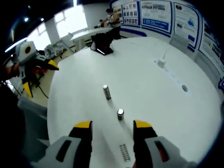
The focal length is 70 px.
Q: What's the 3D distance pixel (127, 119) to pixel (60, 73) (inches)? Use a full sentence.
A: distance from pixel (127, 119) to pixel (60, 73) is roughly 18.1 inches
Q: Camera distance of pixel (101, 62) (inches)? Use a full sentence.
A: The distance between the camera and pixel (101, 62) comes out to 14.6 inches.
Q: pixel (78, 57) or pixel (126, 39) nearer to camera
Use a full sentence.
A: Of pixel (78, 57) and pixel (126, 39), the one in front from the camera's view is pixel (78, 57).
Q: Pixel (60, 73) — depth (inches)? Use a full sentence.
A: Looking through the camera, pixel (60, 73) is about 14.8 inches away.
